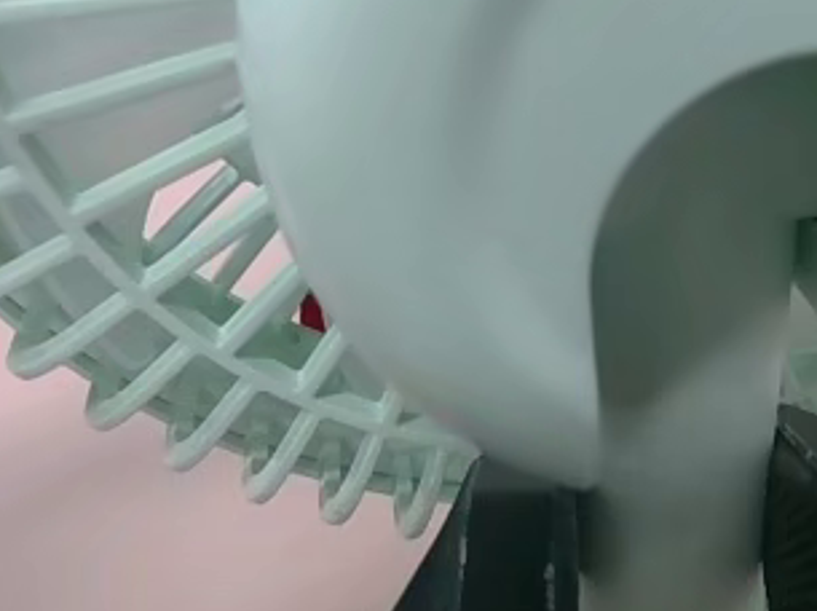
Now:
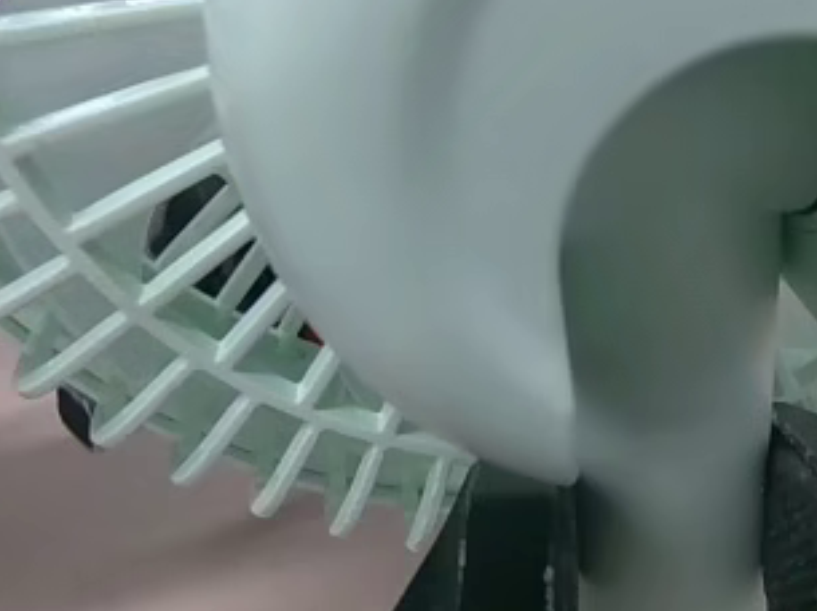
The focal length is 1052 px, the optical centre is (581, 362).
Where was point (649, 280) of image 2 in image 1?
moved
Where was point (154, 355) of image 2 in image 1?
moved
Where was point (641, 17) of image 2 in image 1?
moved
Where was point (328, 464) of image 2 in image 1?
moved
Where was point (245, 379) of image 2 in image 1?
moved
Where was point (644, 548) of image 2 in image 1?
moved
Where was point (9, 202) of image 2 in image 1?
moved
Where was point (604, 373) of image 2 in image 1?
moved
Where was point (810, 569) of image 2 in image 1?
on the gripper
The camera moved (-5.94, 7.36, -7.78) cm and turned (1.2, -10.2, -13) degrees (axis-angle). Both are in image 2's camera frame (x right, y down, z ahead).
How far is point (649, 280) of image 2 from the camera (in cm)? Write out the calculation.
Same point in image 1: it moved, so can't triangulate
Depth by eye ≈ 6.8 cm
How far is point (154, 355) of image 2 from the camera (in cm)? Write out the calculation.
Same point in image 1: it moved, so can't triangulate
Depth by eye ≈ 8.8 cm
